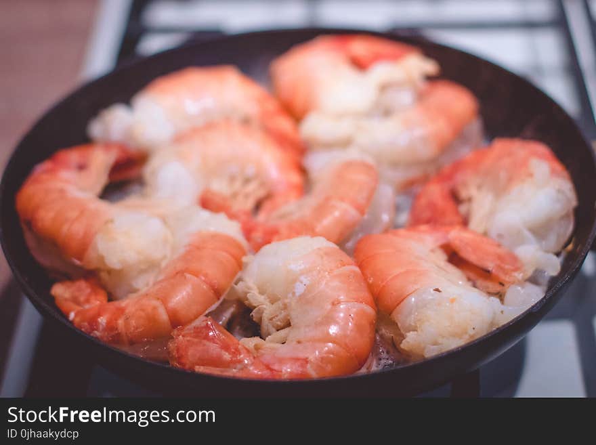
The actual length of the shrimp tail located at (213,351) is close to 3.4 centimeters.
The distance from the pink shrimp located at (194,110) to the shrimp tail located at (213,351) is 15.5 centimeters.
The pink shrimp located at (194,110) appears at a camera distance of 42.1 centimeters.
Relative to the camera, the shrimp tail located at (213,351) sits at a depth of 29.8 centimeters.
